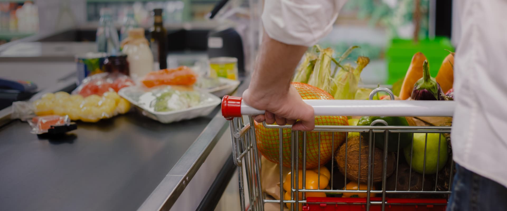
In this picture, how far from the camera is the dark glass bottle at column 158, row 39?

2121 mm

Need the closer of pixel column 471, row 20 and the plastic-wrapped food package at column 73, row 106 to the camera.

pixel column 471, row 20

Which has the larger distance to the camera, pixel column 399, row 174 or pixel column 468, row 15?

pixel column 399, row 174

Depth reading at pixel column 309, row 8?

987 mm

